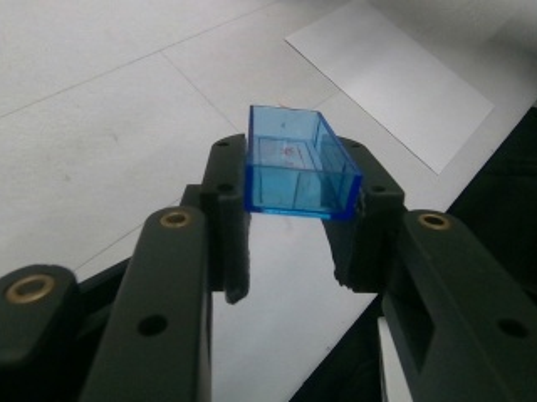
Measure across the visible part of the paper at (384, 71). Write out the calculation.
Real size: about 14.3 cm
Endpoints: (323, 21), (465, 139)
Size in pixels = sqrt((465 - 323)^2 + (139 - 21)^2) = 185 px
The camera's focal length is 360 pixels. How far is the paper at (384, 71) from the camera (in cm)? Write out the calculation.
Distance from the camera = focal length * real size / size in pixels = 360 * 14.3 / 185 = 27.8 cm
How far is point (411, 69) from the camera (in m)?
0.290
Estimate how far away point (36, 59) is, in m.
0.209
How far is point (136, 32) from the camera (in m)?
0.237
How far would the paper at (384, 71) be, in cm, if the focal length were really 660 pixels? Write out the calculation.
Distance from the camera = focal length * real size / size in pixels = 660 * 14.3 / 185 = 51.0 cm
